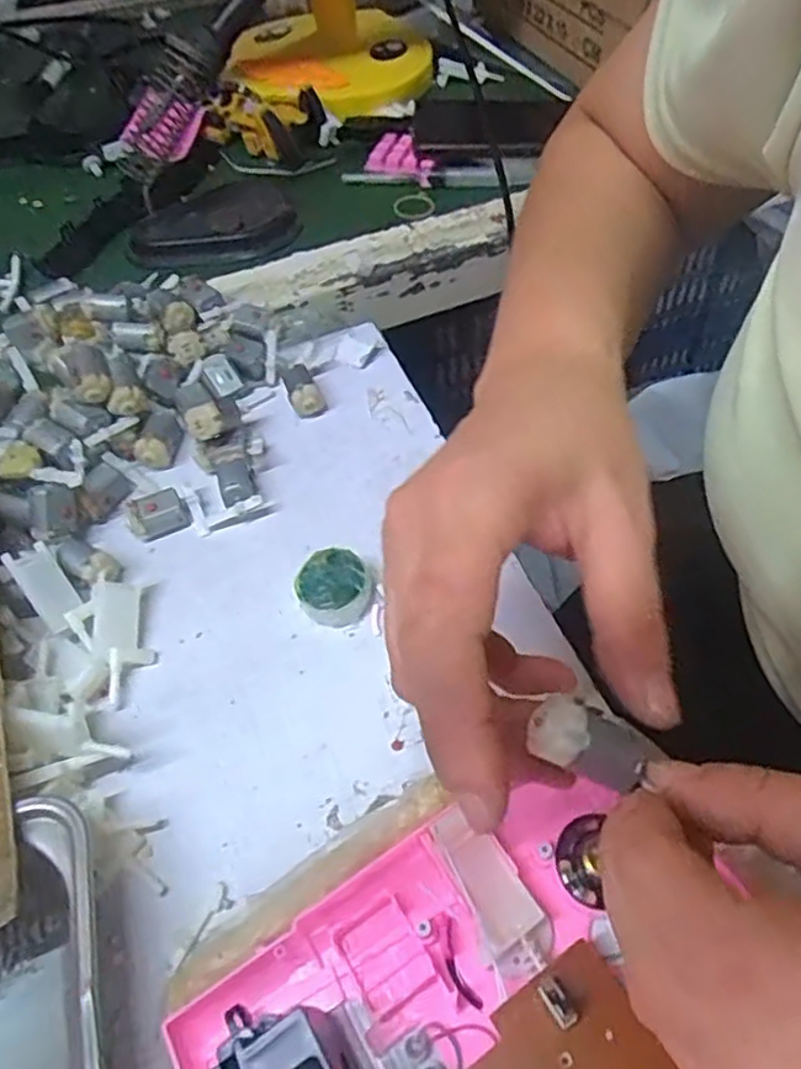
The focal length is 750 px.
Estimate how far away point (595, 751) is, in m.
0.181
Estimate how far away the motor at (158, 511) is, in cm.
37.1
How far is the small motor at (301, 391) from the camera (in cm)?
42.3
